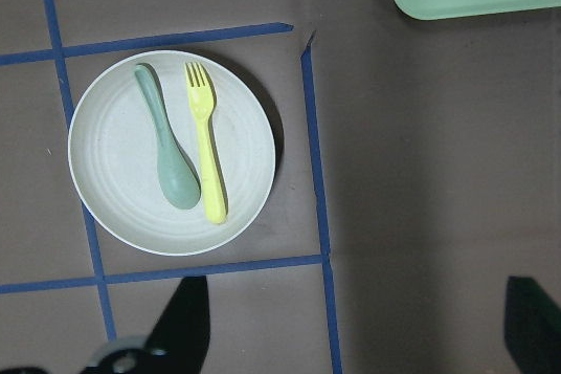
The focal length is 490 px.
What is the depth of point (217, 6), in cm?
46.5
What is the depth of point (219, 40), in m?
0.470
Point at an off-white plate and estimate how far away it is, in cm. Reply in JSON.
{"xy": [116, 161], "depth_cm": 48.7}
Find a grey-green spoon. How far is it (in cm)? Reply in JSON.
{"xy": [166, 147], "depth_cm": 47.8}
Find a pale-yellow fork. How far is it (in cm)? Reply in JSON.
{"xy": [207, 153], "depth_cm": 47.4}
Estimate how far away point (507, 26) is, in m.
0.464
